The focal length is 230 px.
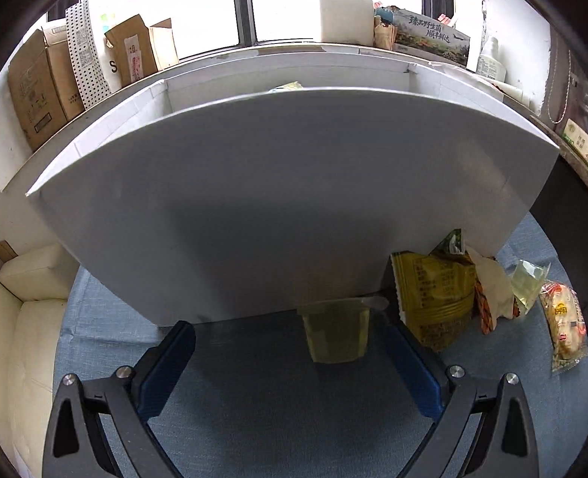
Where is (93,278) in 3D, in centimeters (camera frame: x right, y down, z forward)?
(-19.1, 3.3, 15.5)

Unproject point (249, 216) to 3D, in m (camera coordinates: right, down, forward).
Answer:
(-0.014, -0.007, 0.073)

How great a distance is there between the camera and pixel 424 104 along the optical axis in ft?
0.164

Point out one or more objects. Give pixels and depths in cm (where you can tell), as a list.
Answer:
- yellow packet [434, 295]: 9.9 cm
- white box [276, 202]: 7.1 cm
- clear jelly cup [336, 330]

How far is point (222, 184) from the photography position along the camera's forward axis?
6.2 cm

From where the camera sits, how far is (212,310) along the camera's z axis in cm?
11.9

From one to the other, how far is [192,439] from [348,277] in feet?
0.425

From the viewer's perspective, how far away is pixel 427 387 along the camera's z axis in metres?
0.060

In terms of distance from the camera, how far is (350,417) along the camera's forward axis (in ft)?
0.301

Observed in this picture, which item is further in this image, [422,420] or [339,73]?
[339,73]

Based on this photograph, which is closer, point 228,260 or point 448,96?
point 228,260

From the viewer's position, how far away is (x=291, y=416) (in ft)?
0.311

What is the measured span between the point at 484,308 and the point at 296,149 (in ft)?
0.423

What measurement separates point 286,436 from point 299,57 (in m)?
0.308

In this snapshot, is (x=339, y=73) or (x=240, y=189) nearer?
(x=240, y=189)

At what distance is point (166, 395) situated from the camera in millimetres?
67

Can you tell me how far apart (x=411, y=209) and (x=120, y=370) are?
131mm

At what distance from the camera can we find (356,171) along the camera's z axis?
66 mm
